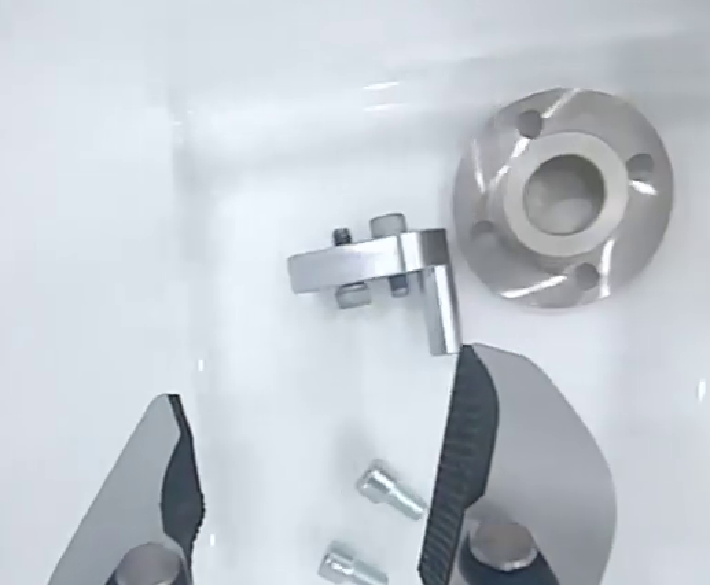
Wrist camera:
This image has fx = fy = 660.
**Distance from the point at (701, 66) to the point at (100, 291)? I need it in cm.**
It comes to 19.2 cm.

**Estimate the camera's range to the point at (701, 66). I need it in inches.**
That's 6.9 in.

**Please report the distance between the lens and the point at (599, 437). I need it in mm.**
Roughly 190 mm.

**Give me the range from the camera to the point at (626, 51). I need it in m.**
0.179 m, roughly.

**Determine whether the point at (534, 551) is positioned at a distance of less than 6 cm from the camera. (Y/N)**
N.

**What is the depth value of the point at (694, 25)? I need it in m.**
Estimated at 0.175 m.

